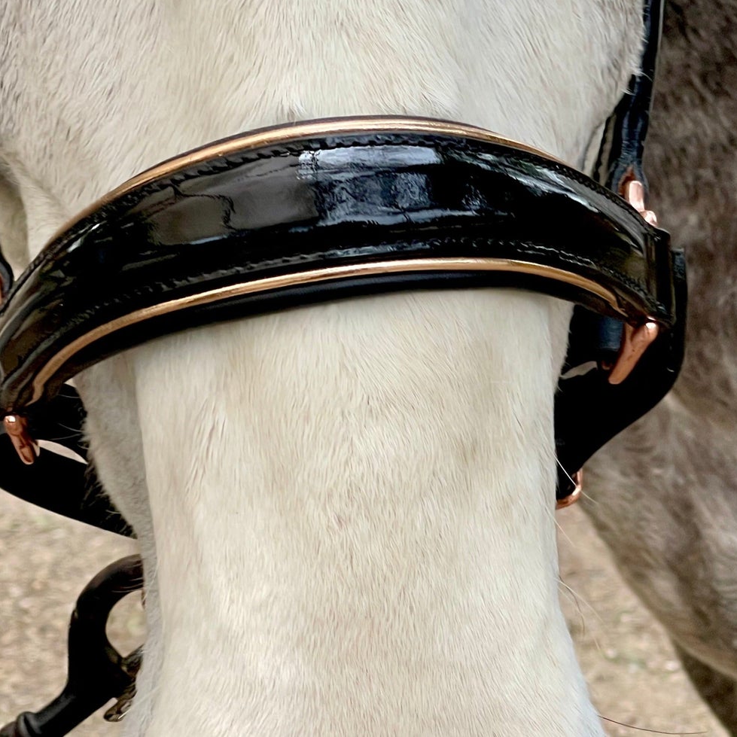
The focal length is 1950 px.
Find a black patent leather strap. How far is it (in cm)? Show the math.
Position in the image: (320, 245)
Edge pixels: (15, 287), (635, 211)
Size in the image = sqrt((635 - 15)^2 + (287 - 211)^2) = 625 px
Real size: about 18.0 cm
Depth = focal length * real size / size in the image = 1950 * 18.0 / 625 = 56.2 cm
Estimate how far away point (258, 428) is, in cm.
54.4
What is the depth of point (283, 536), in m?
0.538
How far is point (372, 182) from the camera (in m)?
0.549
